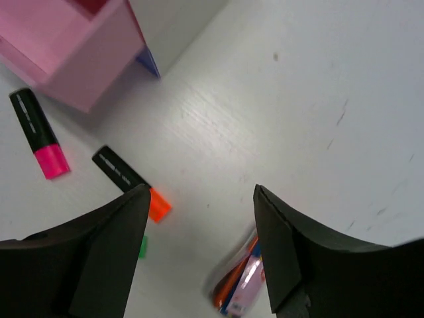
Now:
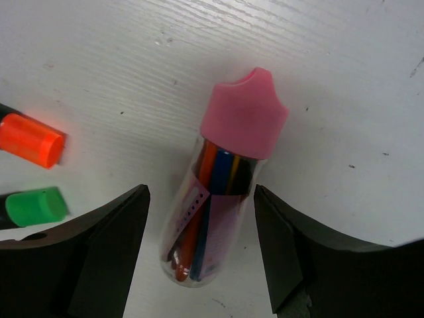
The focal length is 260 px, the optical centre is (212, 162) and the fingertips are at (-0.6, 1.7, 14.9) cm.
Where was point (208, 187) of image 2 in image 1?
[251, 251]
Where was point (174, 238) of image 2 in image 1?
[218, 282]
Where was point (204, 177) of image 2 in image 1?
[250, 246]
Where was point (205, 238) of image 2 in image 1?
[238, 282]
